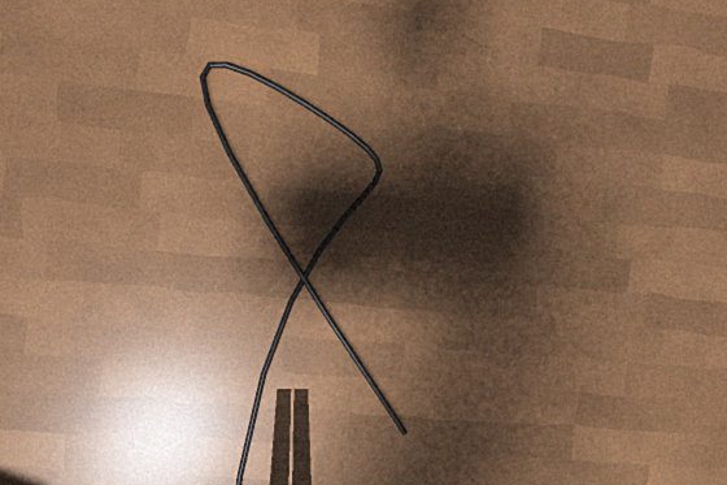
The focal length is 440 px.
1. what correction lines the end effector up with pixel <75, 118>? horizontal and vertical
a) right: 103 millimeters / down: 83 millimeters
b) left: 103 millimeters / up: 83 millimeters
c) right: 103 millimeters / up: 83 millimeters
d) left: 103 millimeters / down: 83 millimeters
b)
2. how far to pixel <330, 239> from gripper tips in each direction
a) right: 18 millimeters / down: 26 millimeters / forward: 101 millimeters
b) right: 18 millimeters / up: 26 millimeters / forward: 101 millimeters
b)
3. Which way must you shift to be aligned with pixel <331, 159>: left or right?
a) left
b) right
b)
